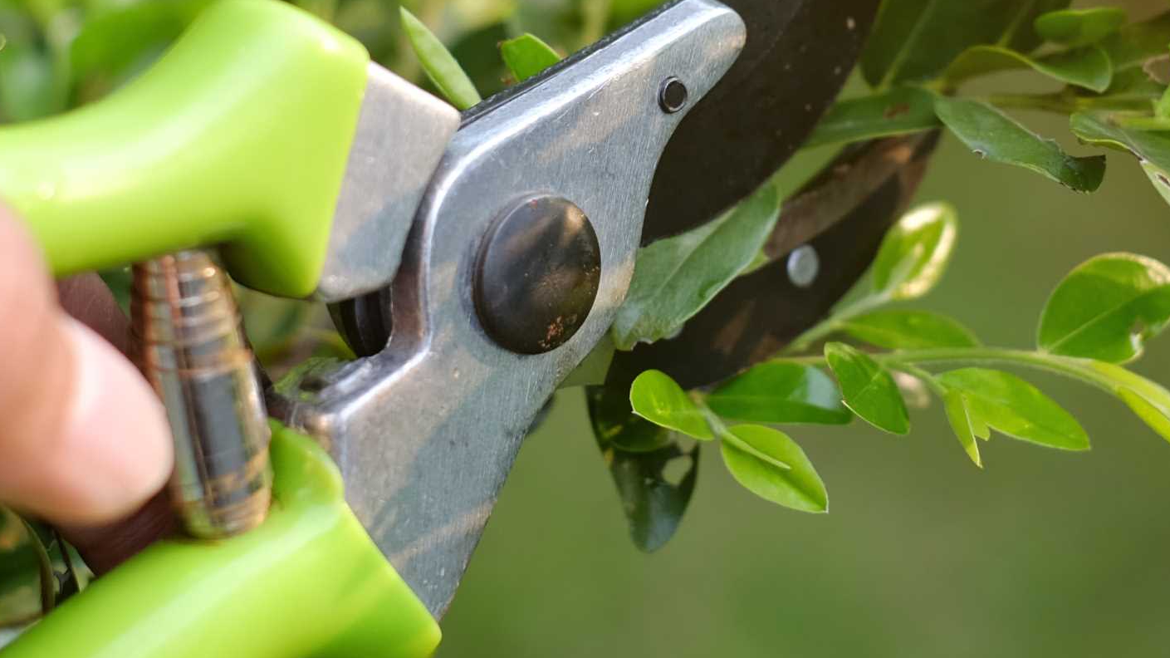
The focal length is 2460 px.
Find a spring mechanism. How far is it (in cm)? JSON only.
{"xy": [206, 391], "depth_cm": 25.0}
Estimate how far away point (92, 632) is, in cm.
24.8
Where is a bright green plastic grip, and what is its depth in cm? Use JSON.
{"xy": [187, 152], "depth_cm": 24.1}
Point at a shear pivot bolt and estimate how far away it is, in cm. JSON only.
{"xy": [536, 273], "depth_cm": 27.1}
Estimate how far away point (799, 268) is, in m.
0.29
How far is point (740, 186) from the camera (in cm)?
28.6
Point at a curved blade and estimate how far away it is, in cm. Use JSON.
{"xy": [781, 52], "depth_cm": 28.1}
